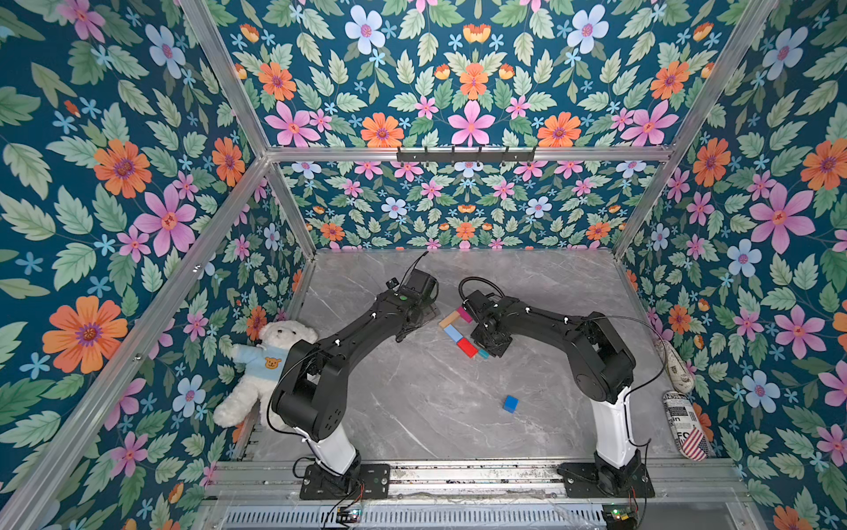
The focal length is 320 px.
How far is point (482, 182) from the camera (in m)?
1.046
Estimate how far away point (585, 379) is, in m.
0.535
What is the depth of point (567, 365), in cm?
55.8
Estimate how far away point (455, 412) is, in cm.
85.6
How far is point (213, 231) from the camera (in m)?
0.729
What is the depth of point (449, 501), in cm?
72.7
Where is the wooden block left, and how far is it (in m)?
(443, 324), 1.014 m
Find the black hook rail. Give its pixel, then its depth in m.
(453, 157), 0.933 m
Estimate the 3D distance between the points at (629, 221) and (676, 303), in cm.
33.6
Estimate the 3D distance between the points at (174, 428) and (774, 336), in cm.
127.5
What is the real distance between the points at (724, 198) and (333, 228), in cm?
117.0
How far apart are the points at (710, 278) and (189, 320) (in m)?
1.269
